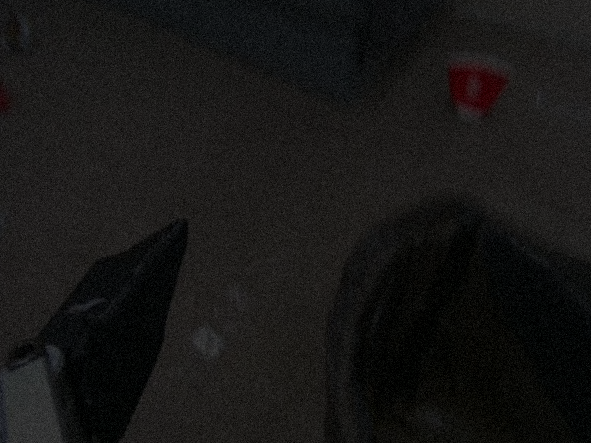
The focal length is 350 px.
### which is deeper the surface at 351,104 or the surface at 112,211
the surface at 351,104

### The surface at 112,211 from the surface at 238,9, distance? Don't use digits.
fifty-five centimetres

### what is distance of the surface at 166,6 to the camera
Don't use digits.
one hundred thirteen centimetres

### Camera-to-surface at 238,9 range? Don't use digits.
ninety-seven centimetres

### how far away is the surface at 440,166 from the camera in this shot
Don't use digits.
eighty-one centimetres

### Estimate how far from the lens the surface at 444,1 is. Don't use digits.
one hundred thirty-seven centimetres

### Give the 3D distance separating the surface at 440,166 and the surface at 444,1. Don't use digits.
eighty-two centimetres

